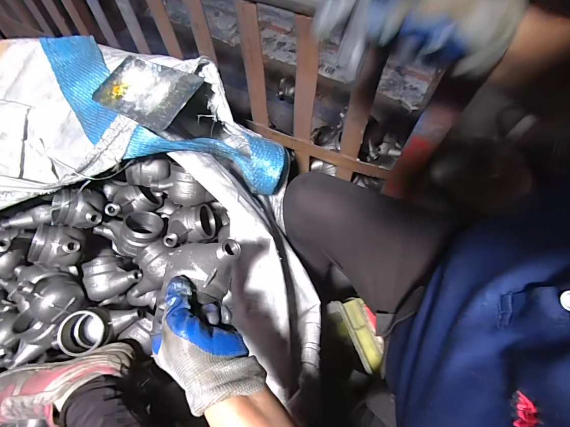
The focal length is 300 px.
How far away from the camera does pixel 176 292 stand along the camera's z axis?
31.2 cm

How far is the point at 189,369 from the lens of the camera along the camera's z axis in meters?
0.258

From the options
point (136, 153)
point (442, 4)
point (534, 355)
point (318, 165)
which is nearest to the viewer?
point (534, 355)

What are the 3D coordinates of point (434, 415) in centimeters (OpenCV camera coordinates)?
(10.3, 14.0, 20.5)

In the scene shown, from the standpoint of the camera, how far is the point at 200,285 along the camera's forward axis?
34.1 centimetres

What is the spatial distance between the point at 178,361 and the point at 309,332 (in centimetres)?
23.3

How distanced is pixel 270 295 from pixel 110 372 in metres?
0.299

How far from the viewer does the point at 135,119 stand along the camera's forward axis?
49.0 centimetres

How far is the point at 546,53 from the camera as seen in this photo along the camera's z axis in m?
0.282

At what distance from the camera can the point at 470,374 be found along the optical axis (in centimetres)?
20.1

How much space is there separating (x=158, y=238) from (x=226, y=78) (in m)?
0.844

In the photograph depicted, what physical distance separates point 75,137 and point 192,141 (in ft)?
0.687

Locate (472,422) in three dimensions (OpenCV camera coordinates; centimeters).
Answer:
(11.5, 12.8, 18.1)

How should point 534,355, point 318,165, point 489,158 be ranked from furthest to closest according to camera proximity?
point 489,158 → point 318,165 → point 534,355

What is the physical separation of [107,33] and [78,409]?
0.711 metres

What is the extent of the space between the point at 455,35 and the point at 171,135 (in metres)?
0.486

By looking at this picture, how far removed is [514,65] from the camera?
0.291 m

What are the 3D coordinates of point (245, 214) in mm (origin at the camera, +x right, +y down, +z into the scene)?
(-67, 2, 501)

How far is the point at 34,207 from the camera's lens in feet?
2.268

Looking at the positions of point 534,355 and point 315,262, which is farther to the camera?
point 315,262

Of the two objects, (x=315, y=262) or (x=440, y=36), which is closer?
(x=440, y=36)

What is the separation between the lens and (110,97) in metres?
0.537
